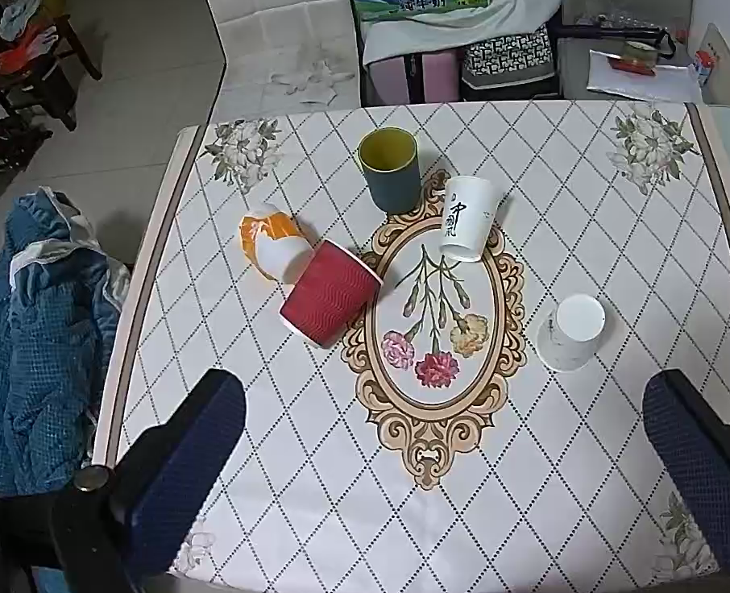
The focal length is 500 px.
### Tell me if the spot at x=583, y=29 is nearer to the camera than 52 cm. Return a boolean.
false

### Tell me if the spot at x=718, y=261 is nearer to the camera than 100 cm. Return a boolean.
true

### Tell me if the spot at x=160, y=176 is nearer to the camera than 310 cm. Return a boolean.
true

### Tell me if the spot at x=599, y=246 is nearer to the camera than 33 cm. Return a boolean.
false

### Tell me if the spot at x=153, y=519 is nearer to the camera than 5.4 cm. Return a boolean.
false

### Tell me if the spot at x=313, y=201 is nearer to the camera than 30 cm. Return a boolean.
false

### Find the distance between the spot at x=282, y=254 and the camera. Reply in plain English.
Roughly 56.6 cm from the viewpoint.

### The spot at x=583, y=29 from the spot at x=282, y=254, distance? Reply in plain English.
Around 98.0 cm, point to point.

